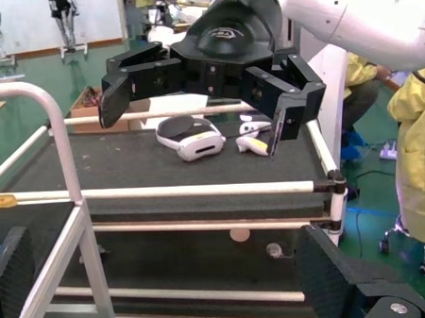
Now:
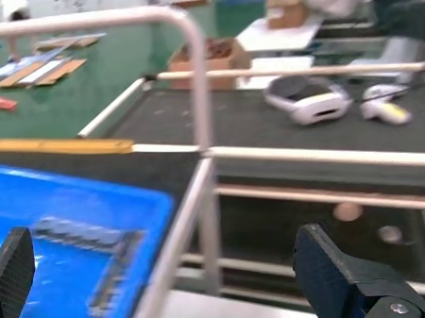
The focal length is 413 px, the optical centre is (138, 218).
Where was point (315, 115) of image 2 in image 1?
[197, 152]
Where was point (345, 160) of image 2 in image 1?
[216, 193]
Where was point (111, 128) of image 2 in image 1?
[16, 176]
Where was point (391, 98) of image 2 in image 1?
[258, 133]
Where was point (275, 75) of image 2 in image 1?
[164, 117]
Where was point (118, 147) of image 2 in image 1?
[2, 202]
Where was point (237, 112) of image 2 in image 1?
[133, 152]
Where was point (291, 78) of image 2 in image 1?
[176, 120]
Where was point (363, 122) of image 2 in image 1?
[238, 154]
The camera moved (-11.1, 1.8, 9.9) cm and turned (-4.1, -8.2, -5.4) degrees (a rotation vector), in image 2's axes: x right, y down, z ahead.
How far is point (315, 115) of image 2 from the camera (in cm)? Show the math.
Match in image 1: (197, 152)
Lens distortion: small
Corrected for the turn = (197, 152) rotated by (4.1, 8.2, 5.4) degrees = (268, 128)
Parallax in x = 268 - 315 = -47 px
Pixels from centre = 268 - 138 = 130 px
Depth = (focal length · move right - pixels from centre · move ahead) / parallax = (413 · (-11.1) - 130 · 9.9) / (-47) = (-4584.3 - 1287) / (-47) = -5871.3 / (-47) = 124.9 cm
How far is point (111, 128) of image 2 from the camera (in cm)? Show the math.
Match in image 1: (16, 176)
Lens distortion: small
Corrected for the turn = (16, 176) rotated by (4.1, 8.2, 5.4) degrees = (83, 139)
Parallax in x = 83 - 111 = -28 px
Pixels from centre = 83 - 138 = -55 px
Depth = (focal length · move right - pixels from centre · move ahead) / parallax = (413 · (-11.1) - (-55) · 9.9) / (-28) = (-4584.3 - (-544.5)) / (-28) = -4039.8 / (-28) = 144.3 cm
